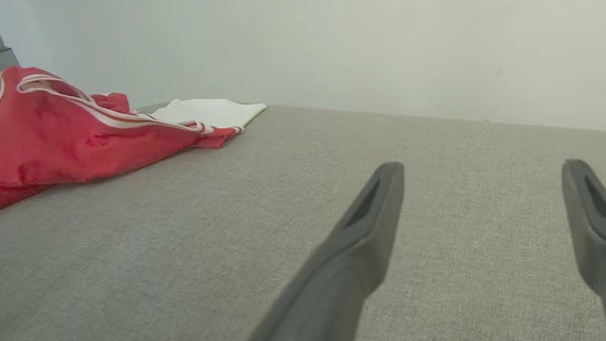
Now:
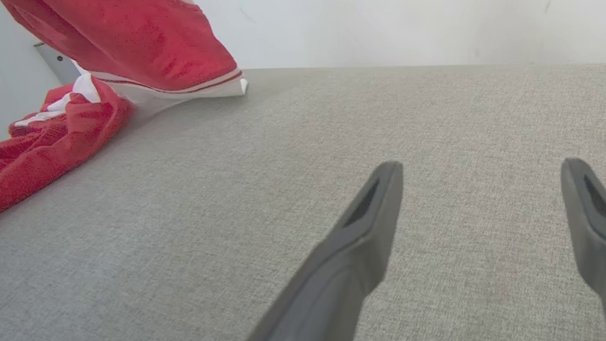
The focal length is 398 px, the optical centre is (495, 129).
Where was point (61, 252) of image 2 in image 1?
[67, 250]
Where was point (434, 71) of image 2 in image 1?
[404, 121]
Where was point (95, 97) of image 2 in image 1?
moved
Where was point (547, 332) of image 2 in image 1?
[489, 312]
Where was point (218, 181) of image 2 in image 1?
[219, 199]
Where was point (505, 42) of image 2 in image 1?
[464, 99]
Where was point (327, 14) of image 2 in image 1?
[302, 58]
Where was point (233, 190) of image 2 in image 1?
[234, 207]
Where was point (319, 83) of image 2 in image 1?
[302, 122]
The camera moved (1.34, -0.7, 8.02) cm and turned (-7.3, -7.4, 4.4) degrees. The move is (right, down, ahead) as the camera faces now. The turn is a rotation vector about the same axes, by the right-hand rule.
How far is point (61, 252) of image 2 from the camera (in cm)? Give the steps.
In image 1: (67, 250)
Lens distortion: too large to triangulate
Depth ≈ 24.1 cm
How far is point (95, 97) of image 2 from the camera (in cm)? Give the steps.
In image 1: it moved, so can't triangulate
Depth ≈ 35.2 cm
